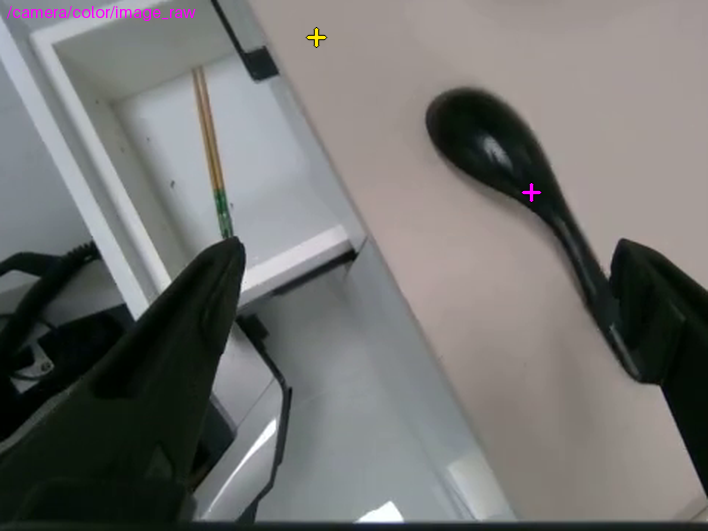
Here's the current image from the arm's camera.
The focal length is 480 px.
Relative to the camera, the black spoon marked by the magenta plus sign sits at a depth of 199 mm.
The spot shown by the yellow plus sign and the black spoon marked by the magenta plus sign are 122 mm apart.
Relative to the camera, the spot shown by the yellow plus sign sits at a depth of 225 mm.
